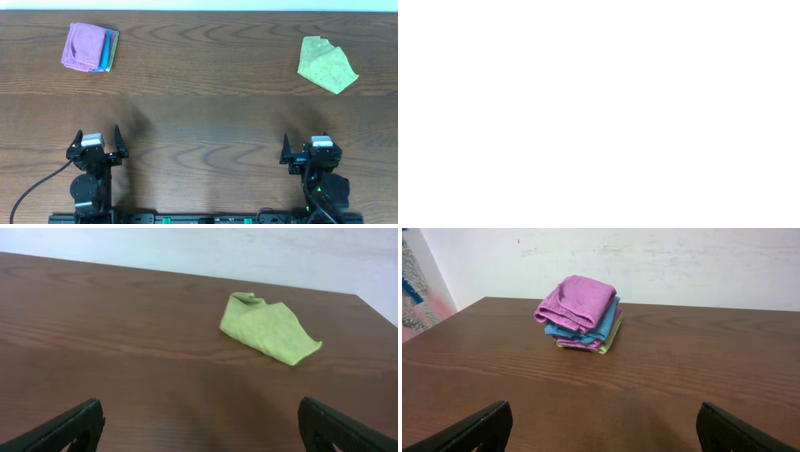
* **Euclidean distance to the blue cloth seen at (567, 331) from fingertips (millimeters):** 293
